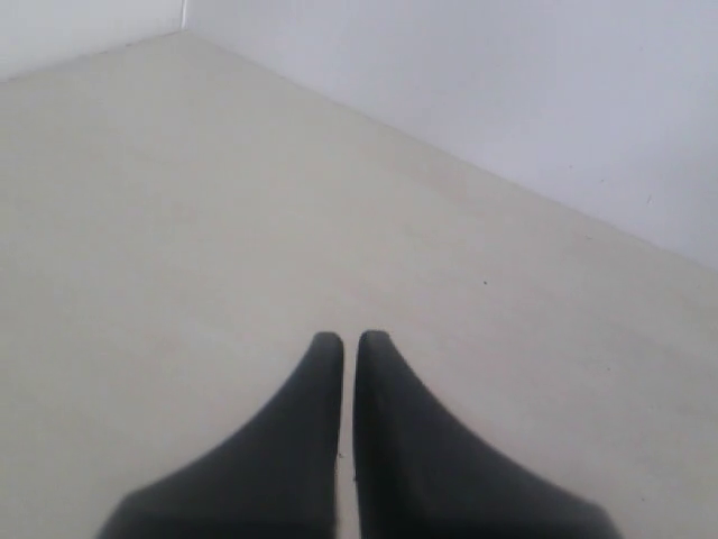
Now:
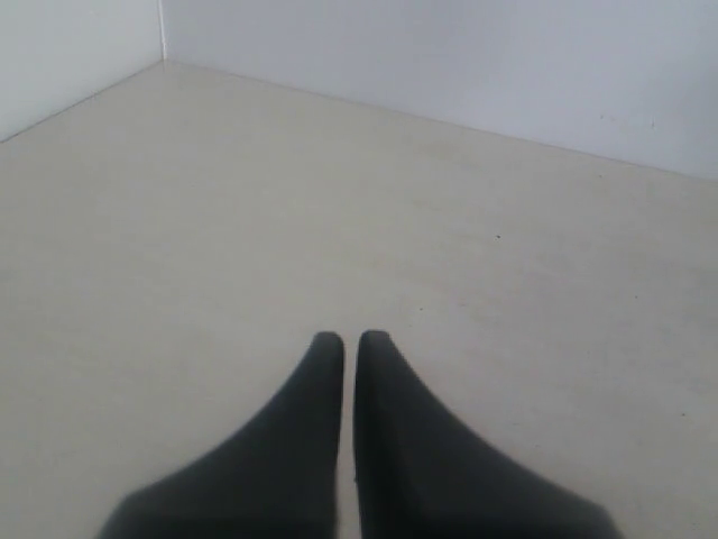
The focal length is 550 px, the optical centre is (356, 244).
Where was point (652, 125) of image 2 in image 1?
[650, 197]
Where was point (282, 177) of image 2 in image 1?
[280, 177]
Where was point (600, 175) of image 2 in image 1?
[591, 236]
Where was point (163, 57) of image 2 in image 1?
[180, 27]
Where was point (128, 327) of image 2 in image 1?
[96, 306]
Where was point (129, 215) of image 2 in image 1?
[118, 185]
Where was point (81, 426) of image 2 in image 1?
[28, 404]
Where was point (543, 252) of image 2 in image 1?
[526, 303]
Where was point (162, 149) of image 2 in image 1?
[163, 123]
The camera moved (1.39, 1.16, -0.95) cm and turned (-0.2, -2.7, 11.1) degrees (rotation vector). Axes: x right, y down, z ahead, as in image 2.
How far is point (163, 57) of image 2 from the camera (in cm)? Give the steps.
Same point in image 1: (180, 27)
Lens distortion: small
Corrected for the turn = (180, 27) rotated by (0.2, 2.7, -11.1) degrees = (170, 63)
Shift in x = 170 - 163 = 7 px, too small to triangulate
Estimated depth: about 73.6 cm
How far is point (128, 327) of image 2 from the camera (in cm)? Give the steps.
Same point in image 1: (96, 306)
Lens distortion: small
Corrected for the turn = (96, 306) rotated by (0.2, 2.7, -11.1) degrees = (143, 348)
Shift in y = 348 - 327 = 21 px
Pixels from centre = 348 - 244 = 104 px
Depth = (focal length * move down - pixels from centre * move ahead) / shift = (550 * 1.16 - 104 * (-0.95)) / 21 = (638 - (-98.8)) / 21 = 736.8 / 21 = 35.1 cm
